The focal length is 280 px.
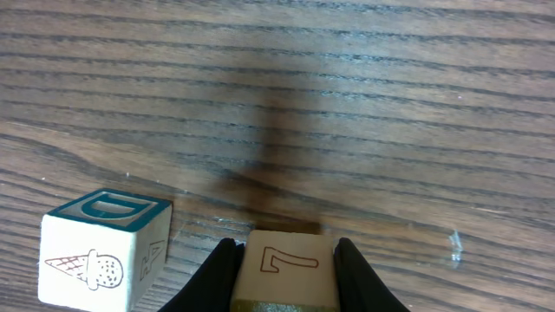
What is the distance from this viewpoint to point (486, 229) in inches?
4.53

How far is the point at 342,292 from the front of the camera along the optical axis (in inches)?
3.03

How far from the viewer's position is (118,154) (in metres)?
0.112

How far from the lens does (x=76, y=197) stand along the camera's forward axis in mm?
115

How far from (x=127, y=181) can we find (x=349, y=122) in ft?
0.300

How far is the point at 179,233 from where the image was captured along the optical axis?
0.384 ft

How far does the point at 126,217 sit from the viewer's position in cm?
9.5

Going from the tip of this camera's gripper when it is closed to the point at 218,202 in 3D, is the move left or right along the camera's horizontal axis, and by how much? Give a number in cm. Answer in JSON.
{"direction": "left", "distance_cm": 2.4}

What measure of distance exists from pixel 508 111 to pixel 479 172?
0.084 ft

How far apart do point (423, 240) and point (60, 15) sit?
6.53 inches

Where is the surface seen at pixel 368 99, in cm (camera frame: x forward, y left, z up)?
(10.7, -3.4, 2.2)

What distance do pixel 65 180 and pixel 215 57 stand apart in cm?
7.9

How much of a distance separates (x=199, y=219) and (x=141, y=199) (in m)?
0.023

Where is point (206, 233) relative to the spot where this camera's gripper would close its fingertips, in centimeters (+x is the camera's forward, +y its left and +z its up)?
(2.1, 2.9, 0.2)

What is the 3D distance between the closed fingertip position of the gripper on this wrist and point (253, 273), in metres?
0.017

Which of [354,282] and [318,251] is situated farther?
[318,251]

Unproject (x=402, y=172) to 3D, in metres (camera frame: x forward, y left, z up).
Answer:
(0.111, -0.049, -0.006)

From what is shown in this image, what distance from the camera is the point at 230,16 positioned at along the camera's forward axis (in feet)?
0.335

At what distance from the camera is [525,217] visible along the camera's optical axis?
0.114 metres

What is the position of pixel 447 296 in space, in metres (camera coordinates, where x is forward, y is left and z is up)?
(0.121, -0.073, -0.061)

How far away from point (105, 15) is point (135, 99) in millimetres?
32

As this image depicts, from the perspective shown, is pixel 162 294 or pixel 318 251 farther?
pixel 162 294

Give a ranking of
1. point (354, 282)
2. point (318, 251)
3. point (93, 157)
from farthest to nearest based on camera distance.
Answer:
1. point (93, 157)
2. point (318, 251)
3. point (354, 282)

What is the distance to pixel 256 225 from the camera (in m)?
0.116

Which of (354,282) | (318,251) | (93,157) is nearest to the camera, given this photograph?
(354,282)

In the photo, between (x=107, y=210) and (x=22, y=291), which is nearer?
(x=107, y=210)

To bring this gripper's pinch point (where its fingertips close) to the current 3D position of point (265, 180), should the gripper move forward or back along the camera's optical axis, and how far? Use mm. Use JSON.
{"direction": "forward", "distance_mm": 17}
